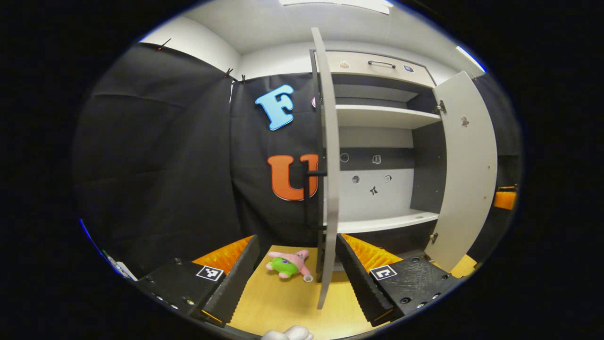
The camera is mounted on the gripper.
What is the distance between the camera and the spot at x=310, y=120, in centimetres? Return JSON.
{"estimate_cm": 78.8}
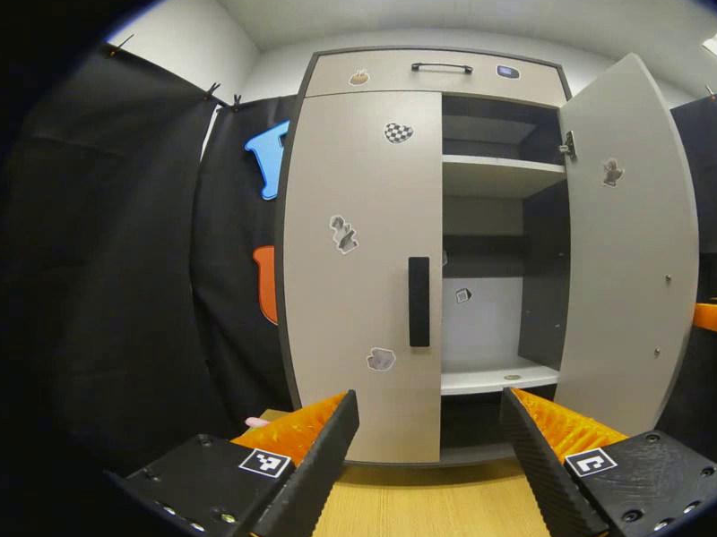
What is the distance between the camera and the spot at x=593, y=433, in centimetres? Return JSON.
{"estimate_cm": 6.2}
